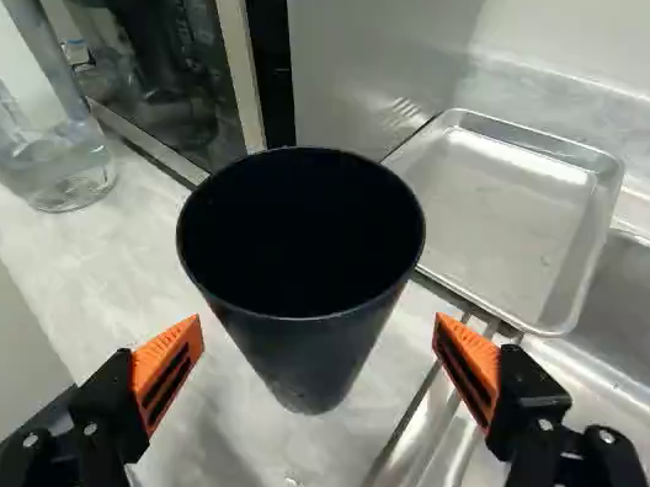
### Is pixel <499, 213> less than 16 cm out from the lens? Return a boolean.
false

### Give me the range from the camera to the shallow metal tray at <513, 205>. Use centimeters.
roughly 33 cm

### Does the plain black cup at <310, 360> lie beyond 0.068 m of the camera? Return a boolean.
true

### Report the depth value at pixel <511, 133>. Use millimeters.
roughly 414 mm

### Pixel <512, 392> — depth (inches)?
roughly 4 in

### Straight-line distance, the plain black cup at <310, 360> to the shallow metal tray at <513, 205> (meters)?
roughly 0.33 m

